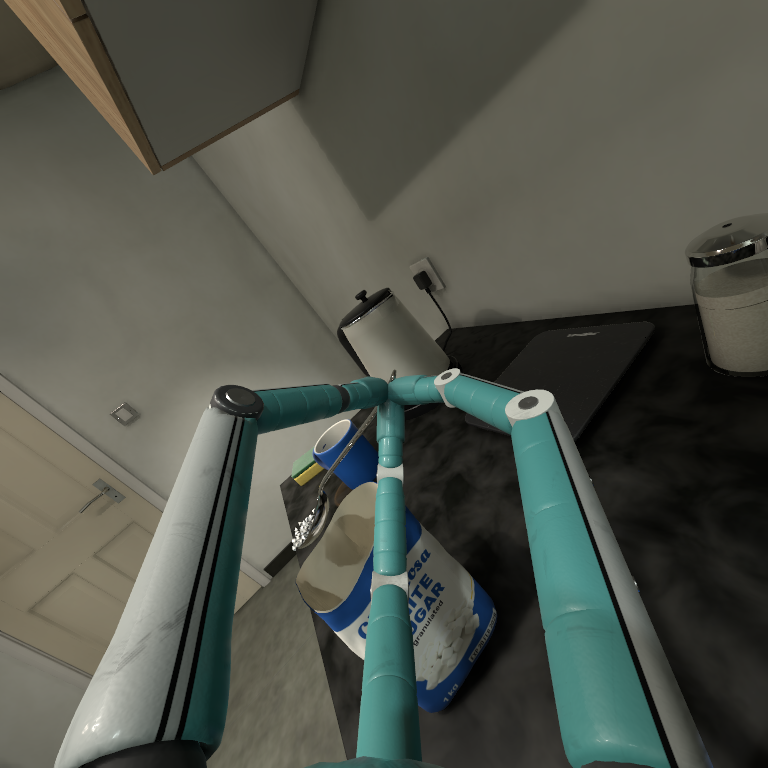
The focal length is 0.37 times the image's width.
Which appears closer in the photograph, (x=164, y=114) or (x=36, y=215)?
(x=164, y=114)

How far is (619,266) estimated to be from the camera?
0.434 m

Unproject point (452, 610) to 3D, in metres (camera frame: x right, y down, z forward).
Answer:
(0.050, 0.164, 0.228)

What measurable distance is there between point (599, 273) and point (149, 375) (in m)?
1.870

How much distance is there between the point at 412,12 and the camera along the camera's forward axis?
40.7 centimetres

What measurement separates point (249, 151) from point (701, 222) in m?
1.216

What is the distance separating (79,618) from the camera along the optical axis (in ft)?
5.146

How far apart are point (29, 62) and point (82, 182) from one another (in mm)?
425

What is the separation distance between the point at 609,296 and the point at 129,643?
59.5 centimetres

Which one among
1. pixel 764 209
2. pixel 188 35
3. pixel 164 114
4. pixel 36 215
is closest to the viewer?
pixel 764 209

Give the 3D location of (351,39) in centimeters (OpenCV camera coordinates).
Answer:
(-5.1, -54.5, 49.7)

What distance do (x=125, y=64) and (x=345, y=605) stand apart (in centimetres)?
62.5

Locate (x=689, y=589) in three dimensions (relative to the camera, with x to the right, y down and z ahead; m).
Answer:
(0.201, 0.135, 0.206)

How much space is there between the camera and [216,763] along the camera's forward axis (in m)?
1.227

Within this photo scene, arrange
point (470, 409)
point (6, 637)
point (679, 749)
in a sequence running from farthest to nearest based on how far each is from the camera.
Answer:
point (6, 637) → point (470, 409) → point (679, 749)

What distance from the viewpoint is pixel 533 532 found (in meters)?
0.061

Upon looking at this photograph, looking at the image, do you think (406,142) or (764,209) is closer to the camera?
(764,209)

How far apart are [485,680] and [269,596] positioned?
6.584 feet

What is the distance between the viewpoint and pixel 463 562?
1.035ft

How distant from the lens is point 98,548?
1.568 metres

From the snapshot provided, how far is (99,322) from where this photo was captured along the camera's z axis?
148.0 centimetres

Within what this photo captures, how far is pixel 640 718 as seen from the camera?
35 millimetres

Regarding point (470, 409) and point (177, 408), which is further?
point (177, 408)
